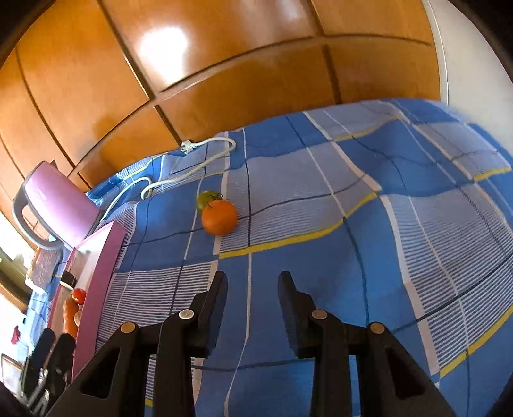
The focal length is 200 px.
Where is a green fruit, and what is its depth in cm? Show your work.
Location: (207, 196)
Opposite edges: (195, 206), (217, 192)
Size in pixels = √((217 - 195)² + (206 - 192)²) = 26 px
True size ≈ 3.2 cm
Distance = focal length · true size / size in pixels = 200 · 3.2 / 26 = 24.6 cm
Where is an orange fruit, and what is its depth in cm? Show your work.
Location: (220, 213)
Opposite edges: (201, 217), (237, 217)
Size in pixels = 237 - 201 = 36 px
True size ≈ 3.8 cm
Distance = focal length · true size / size in pixels = 200 · 3.8 / 36 = 21.1 cm
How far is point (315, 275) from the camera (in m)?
0.14
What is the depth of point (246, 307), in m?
0.15
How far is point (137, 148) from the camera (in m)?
0.43
